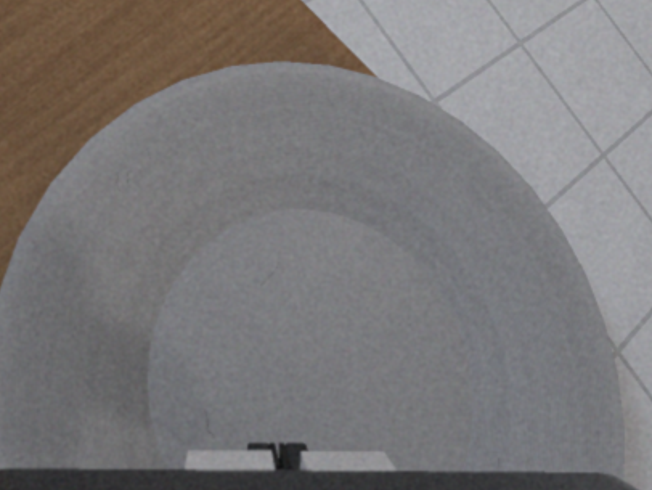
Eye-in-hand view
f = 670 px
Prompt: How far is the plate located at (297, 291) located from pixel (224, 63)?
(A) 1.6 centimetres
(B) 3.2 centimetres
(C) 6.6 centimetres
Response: (C) 6.6 centimetres

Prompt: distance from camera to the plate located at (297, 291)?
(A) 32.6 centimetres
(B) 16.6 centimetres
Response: (B) 16.6 centimetres

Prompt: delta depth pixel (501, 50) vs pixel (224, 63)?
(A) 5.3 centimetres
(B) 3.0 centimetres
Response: (A) 5.3 centimetres

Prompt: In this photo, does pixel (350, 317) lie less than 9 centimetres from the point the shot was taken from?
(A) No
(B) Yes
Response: (A) No

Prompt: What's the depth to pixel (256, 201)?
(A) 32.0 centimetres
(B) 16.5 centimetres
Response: (B) 16.5 centimetres

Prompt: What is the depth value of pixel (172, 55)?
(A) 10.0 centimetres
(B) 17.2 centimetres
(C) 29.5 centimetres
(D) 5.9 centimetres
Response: (B) 17.2 centimetres

